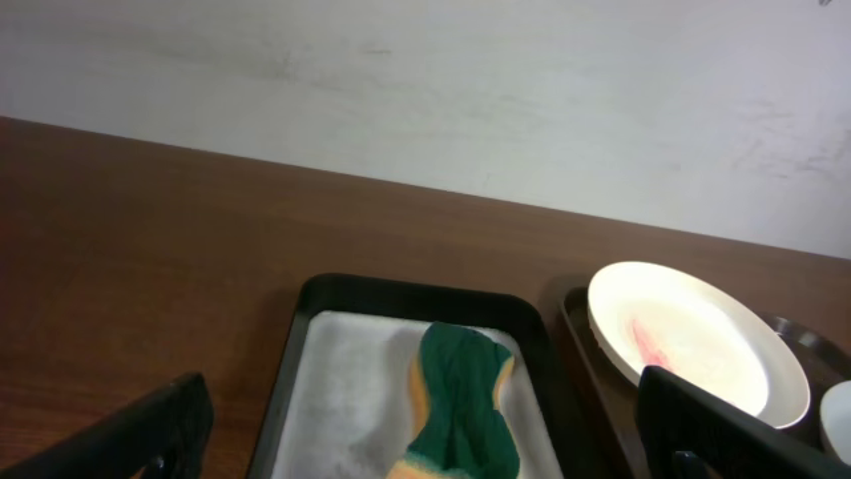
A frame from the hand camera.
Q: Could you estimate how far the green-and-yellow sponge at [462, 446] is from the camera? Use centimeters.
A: 24.3
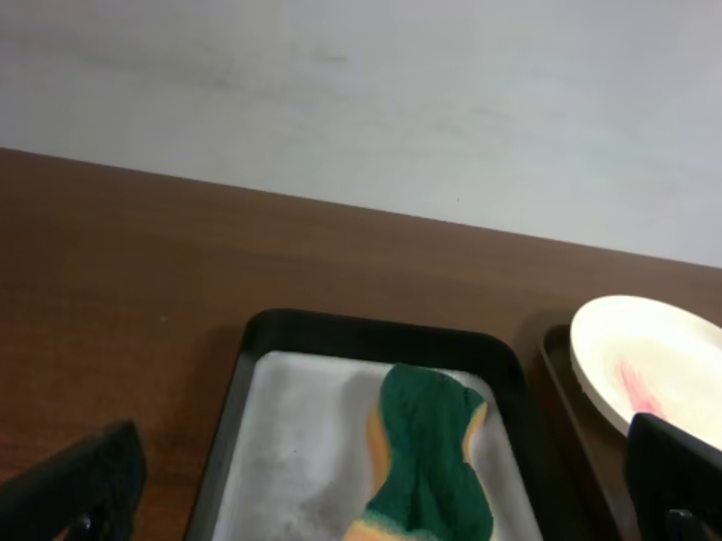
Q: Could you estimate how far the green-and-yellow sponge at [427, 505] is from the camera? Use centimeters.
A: 24.4
